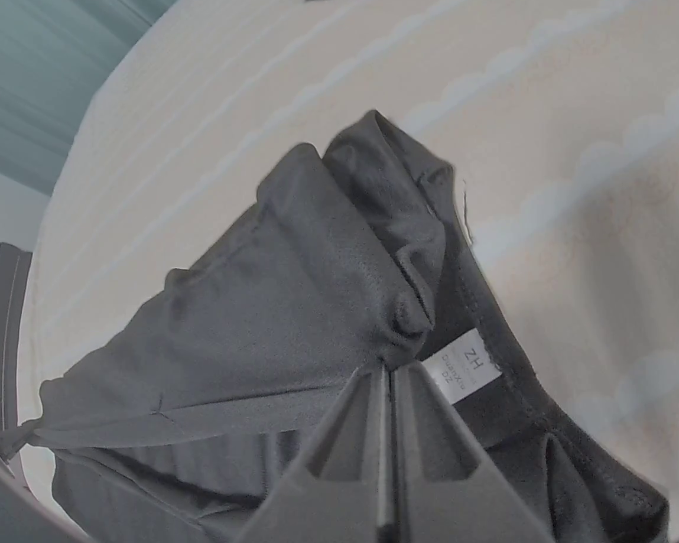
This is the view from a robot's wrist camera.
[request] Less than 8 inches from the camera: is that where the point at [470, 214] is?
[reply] yep
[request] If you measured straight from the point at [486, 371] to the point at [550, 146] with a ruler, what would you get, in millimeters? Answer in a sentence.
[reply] Measured point to point, the point at [486, 371] and the point at [550, 146] are 97 millimeters apart.
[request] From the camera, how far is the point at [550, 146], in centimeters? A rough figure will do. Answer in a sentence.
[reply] In this image, the depth of the point at [550, 146] is roughly 10 centimeters.
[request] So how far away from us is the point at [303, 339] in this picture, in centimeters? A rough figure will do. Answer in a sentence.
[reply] The range from the camera to the point at [303, 339] is 14 centimeters.
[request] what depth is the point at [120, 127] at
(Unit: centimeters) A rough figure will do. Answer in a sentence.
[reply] The point at [120, 127] has a depth from the camera of 47 centimeters.
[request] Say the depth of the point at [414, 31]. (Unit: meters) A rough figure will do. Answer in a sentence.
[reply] The distance from the camera to the point at [414, 31] is 0.16 meters.
